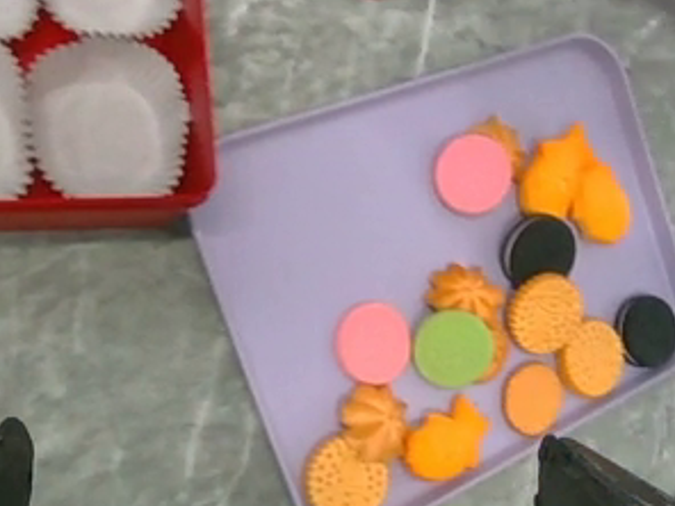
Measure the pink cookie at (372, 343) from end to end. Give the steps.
Physical size: about 4.4 cm
Endpoints: (372, 302), (372, 384)
Size in pixels = 384 - 302 = 82 px
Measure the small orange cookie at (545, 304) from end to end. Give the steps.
Physical size: about 4.6 cm
Endpoints: (545, 274), (545, 352)
Size in pixels = 352 - 274 = 78 px
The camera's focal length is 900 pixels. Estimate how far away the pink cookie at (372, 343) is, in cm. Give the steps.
Distance from the camera = focal length * physical size / size in pixels = 900 * 4.4 / 82 = 48.3 cm
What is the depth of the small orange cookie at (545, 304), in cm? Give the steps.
Distance from the camera = focal length * physical size / size in pixels = 900 * 4.6 / 78 = 53.1 cm
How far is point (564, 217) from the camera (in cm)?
52.9
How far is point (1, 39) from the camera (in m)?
0.39
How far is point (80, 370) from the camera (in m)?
0.42
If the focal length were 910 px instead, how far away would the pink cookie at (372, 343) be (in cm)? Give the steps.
Distance from the camera = focal length * physical size / size in pixels = 910 * 4.4 / 82 = 48.8 cm
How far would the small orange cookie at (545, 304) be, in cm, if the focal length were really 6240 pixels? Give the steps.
Distance from the camera = focal length * physical size / size in pixels = 6240 * 4.6 / 78 = 368.0 cm
